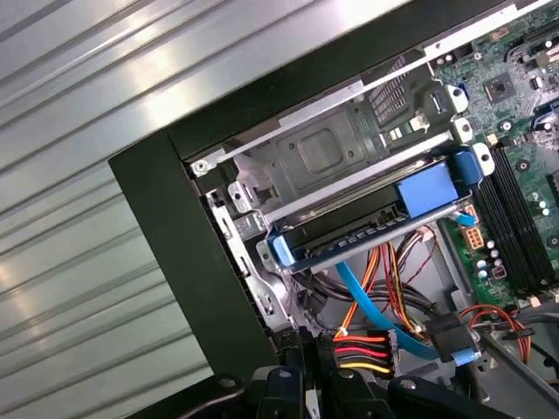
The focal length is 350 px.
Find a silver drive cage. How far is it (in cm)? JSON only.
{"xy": [323, 157], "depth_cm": 33.5}
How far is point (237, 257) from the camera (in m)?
0.181
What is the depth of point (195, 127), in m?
0.170
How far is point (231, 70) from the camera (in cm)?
33.7
